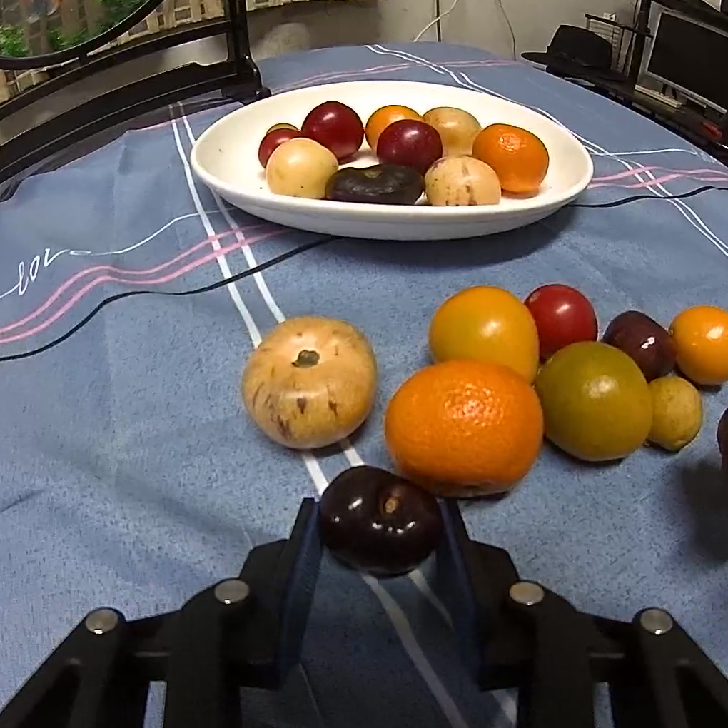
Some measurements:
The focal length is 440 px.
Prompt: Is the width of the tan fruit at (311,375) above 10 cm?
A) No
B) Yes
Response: A)

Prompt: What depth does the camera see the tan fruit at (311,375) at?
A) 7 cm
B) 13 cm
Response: B)

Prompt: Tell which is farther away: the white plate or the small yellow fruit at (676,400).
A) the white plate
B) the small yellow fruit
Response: A)

